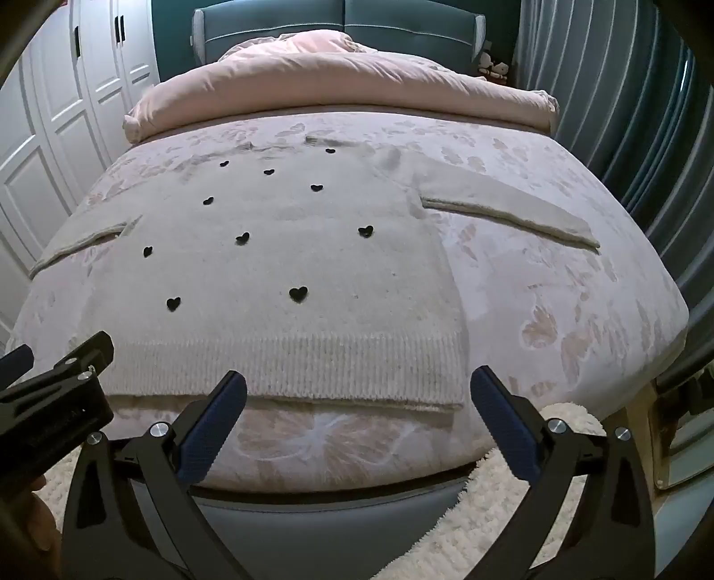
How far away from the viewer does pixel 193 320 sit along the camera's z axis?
0.813 feet

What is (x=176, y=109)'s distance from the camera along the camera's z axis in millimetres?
604

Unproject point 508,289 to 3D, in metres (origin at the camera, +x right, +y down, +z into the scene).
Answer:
(0.191, -0.004, 0.308)

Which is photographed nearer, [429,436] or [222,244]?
[429,436]

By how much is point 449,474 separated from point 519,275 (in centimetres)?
26.2

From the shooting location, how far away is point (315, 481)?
0.197 metres

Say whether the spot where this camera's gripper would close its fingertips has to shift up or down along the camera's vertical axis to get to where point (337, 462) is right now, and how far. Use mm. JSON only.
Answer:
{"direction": "down", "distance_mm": 109}

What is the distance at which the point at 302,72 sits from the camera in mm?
617

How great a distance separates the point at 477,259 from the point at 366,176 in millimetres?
218

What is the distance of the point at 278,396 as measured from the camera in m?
0.215

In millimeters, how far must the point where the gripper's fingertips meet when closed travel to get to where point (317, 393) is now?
105

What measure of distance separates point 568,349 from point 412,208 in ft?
0.920

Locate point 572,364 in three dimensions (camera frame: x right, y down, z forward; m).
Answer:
(0.261, 0.087, 0.246)

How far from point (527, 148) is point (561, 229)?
1.591 ft

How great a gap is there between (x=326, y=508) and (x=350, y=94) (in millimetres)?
958

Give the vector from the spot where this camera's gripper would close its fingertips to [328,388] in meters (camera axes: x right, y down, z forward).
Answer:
(-0.023, 0.044, 0.090)

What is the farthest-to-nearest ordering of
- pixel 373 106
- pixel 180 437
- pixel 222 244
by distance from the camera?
pixel 373 106, pixel 222 244, pixel 180 437

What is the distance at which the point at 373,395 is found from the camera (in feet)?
0.716

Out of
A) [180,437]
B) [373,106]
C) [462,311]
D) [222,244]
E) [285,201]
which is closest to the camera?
[180,437]

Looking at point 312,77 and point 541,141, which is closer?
point 312,77

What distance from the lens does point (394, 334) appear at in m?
0.248

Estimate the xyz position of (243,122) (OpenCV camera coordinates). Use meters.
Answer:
(-0.325, -0.497, 0.650)

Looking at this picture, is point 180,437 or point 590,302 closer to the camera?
point 180,437

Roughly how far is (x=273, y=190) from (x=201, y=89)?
0.637m

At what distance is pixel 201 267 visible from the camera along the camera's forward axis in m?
0.291

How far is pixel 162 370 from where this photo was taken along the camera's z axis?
21.2cm

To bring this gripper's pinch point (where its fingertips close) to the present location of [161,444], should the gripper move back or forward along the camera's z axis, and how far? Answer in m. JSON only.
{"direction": "back", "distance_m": 0.074}
